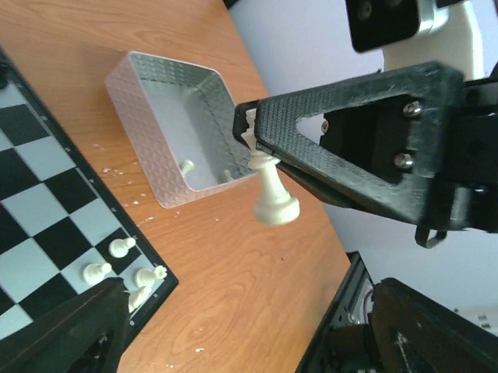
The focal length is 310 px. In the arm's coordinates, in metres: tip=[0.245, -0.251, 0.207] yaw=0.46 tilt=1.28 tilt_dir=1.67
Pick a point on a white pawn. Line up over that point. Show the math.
White pawn: at (120, 246)
Going straight down, the gripper lands at: (23, 365)
Offset right in the image ≈ 0.028 m
Offset up in the image ≈ 0.088 m
Image right, in the arm's axes = (cos(yaw), sin(yaw)) = (cos(0.46), sin(0.46)) = (0.896, 0.444)
Image up, in the arm's axes = (-sin(yaw), cos(yaw)) = (-0.444, 0.896)
Move = offset right * image right + offset up * image up = 0.028 * (0.896, 0.444) + 0.088 * (-0.444, 0.896) = (-0.014, 0.091) m
New position = tip + move = (0.245, -0.251) + (-0.014, 0.091) = (0.231, -0.160) m
Distance to move = sqrt((-0.014)^2 + 0.091^2) = 0.092 m
Lined up to begin with (within 0.02 m)? 0.092 >= 0.02, so no
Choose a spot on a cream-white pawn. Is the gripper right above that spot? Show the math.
Cream-white pawn: at (145, 276)
Going straight down, the gripper lands at: (23, 365)
Offset right in the image ≈ 0.057 m
Offset up in the image ≈ 0.071 m
Image right, in the arm's axes = (cos(yaw), sin(yaw)) = (cos(0.46), sin(0.46)) = (0.896, 0.444)
Image up, in the arm's axes = (-sin(yaw), cos(yaw)) = (-0.444, 0.896)
Move = offset right * image right + offset up * image up = 0.057 * (0.896, 0.444) + 0.071 * (-0.444, 0.896) = (0.020, 0.089) m
New position = tip + move = (0.245, -0.251) + (0.020, 0.089) = (0.265, -0.162) m
Distance to move = sqrt(0.020^2 + 0.089^2) = 0.091 m
Lined up (within 0.02 m)? 0.091 >= 0.02, so no
